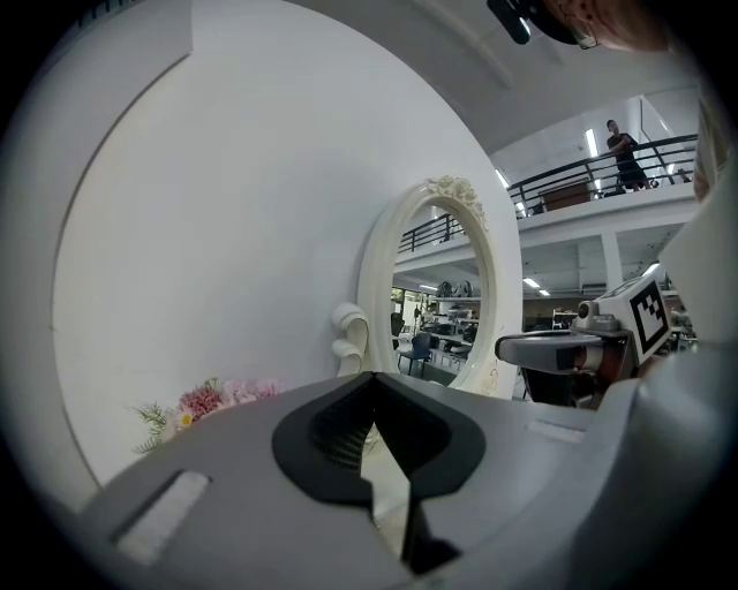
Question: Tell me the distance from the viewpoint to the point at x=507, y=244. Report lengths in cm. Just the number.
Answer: 75.9

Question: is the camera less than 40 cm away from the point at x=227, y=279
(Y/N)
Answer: Y

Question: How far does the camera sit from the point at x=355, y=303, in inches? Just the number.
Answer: 13.1

